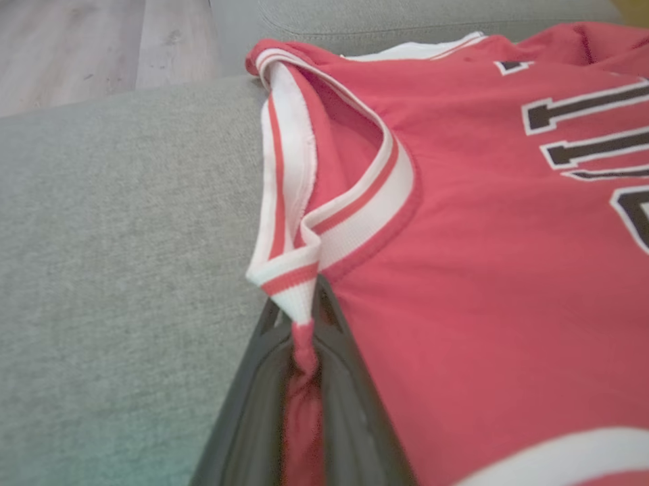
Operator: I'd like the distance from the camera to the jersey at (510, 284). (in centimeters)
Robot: 11.5cm.
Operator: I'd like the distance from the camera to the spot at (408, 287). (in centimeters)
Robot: 11.7cm.
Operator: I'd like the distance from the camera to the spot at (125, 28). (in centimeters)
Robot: 118.3cm.
